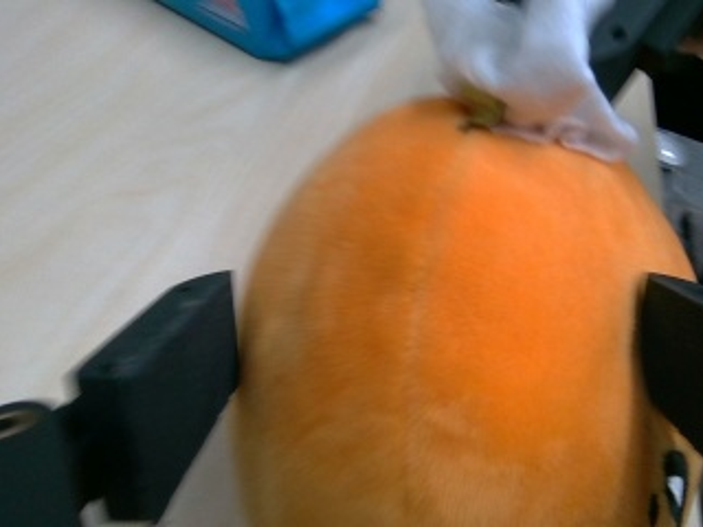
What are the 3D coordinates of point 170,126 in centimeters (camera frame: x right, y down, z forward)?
(-8.7, -6.7, 23.9)

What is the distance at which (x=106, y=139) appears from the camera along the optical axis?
228 mm

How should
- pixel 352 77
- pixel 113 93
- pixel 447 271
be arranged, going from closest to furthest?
pixel 447 271 → pixel 113 93 → pixel 352 77

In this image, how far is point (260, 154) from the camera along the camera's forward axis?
0.236 metres

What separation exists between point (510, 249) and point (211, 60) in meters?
0.251

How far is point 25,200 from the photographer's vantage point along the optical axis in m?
0.201

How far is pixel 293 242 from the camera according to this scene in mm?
90

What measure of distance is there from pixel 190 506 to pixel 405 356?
98 millimetres

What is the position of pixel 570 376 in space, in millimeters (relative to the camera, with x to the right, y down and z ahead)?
(36, 19, 76)

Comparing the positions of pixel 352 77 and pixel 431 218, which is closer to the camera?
pixel 431 218

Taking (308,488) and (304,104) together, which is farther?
(304,104)

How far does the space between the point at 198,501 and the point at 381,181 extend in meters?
0.110

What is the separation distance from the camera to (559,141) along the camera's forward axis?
0.102m

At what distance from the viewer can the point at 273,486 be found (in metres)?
0.083

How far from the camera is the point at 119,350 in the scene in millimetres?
68

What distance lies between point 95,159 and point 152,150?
0.023m

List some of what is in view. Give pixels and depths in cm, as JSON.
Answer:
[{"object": "white wipe", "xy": [532, 60], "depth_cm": 9.1}, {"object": "fruit", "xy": [455, 330], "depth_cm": 8.3}]

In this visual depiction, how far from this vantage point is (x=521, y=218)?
0.295 feet
